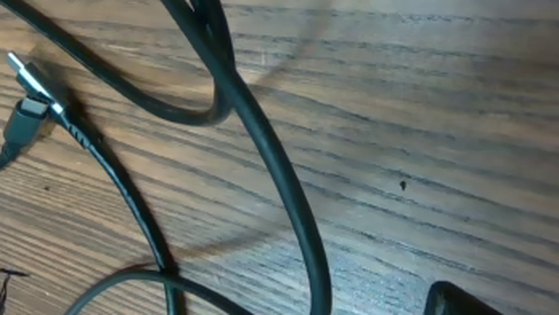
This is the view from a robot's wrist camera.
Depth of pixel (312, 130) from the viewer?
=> 15.8 centimetres.
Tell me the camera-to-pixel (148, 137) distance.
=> 17.8 centimetres.
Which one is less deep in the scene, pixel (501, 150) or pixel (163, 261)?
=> Pixel (501, 150).
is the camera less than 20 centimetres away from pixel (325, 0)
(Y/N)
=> Y.
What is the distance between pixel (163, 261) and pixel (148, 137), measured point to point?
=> 4.8 centimetres.
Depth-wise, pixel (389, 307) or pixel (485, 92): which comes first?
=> Pixel (485, 92).
